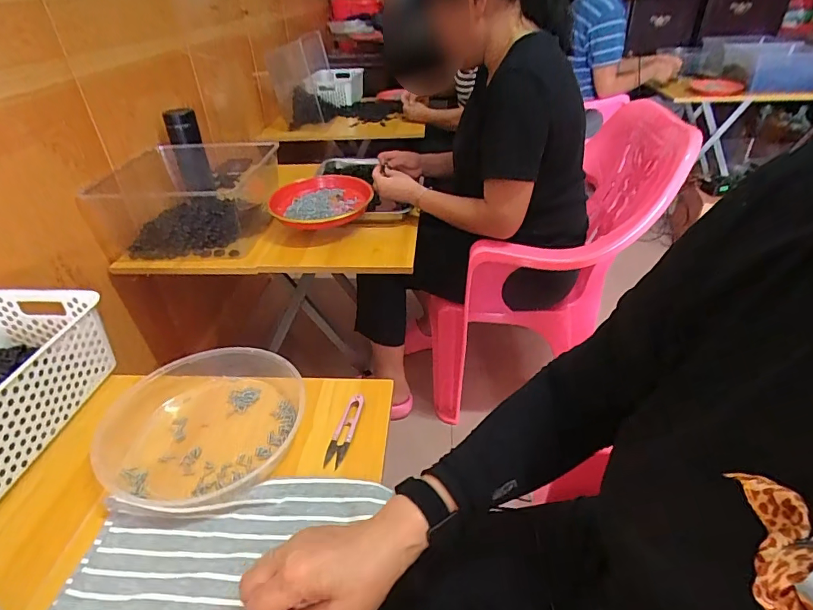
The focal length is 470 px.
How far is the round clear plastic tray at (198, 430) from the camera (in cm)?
55.0
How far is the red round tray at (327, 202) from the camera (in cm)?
99.7
